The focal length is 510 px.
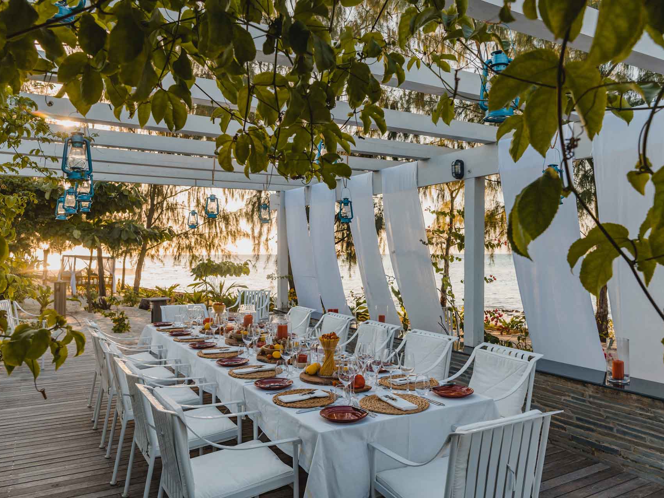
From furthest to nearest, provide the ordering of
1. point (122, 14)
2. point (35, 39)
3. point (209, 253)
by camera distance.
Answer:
point (209, 253) → point (35, 39) → point (122, 14)

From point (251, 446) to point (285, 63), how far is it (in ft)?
7.77

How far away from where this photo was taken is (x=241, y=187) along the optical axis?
8517 millimetres

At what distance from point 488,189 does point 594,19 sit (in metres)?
4.82

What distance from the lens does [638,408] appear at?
362 cm

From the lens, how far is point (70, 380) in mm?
6149

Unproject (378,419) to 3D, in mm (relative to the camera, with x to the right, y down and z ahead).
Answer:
(240, 886, 2662)

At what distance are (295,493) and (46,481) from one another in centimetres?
191

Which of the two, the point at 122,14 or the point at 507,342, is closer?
the point at 122,14

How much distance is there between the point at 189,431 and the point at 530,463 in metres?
2.07

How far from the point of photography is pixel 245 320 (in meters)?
5.16

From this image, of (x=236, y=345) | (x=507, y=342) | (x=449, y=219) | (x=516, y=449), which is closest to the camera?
(x=516, y=449)

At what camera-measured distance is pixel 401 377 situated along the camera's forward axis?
10.6ft

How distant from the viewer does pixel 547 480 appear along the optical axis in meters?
3.45

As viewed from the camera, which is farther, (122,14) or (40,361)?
(40,361)

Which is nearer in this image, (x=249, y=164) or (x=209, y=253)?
(x=249, y=164)

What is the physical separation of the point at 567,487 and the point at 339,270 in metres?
4.92

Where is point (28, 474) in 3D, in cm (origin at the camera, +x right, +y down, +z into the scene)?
(-211, 157, 353)

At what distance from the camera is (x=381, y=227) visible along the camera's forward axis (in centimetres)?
897

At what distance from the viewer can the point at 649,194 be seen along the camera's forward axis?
144 inches

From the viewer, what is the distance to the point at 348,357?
3.49 metres

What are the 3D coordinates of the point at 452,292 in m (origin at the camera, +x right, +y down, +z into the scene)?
(1.48, 0.53, 6.32)

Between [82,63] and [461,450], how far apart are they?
1.96 m
